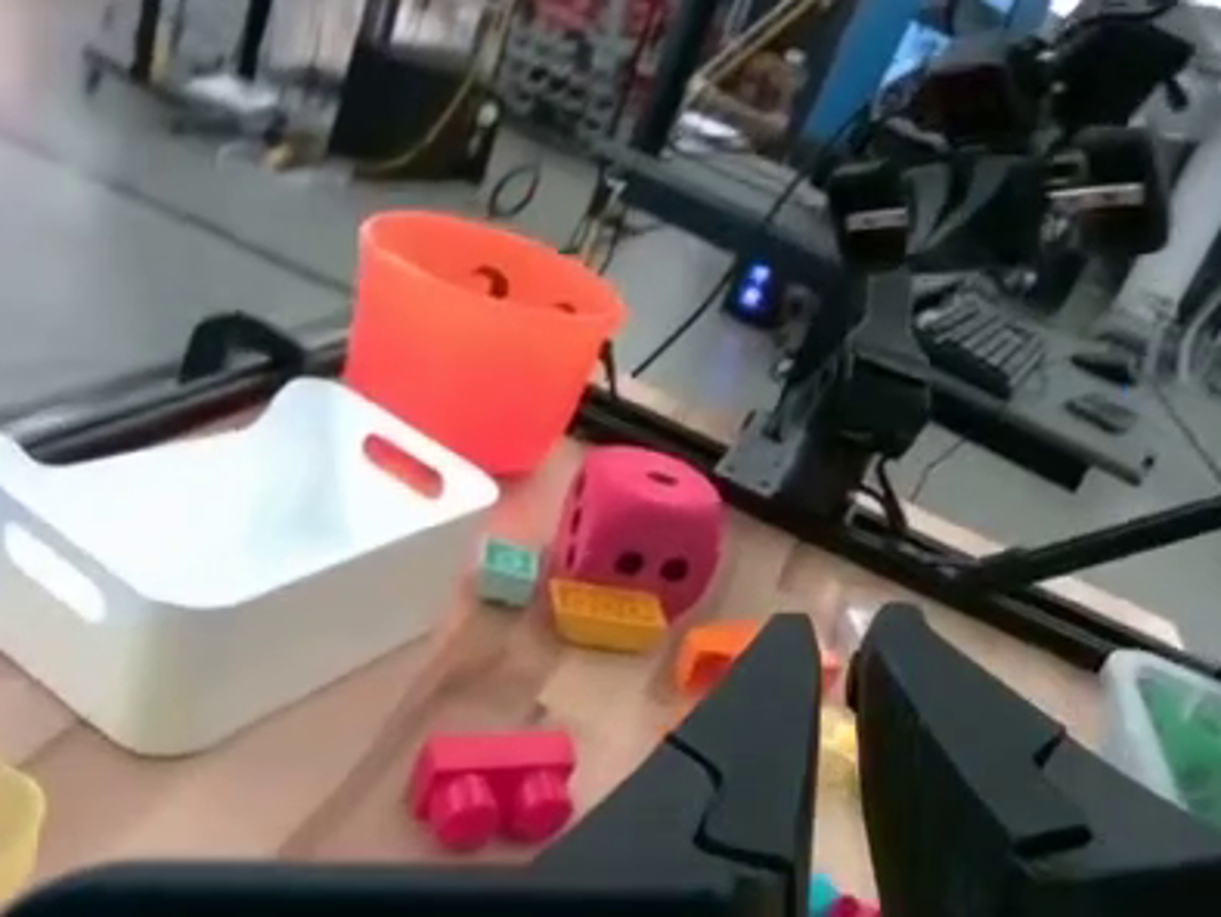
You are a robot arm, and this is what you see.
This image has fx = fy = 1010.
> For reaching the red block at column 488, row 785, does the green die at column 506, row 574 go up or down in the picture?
Down.
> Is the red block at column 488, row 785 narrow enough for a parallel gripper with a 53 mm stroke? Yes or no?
Yes.
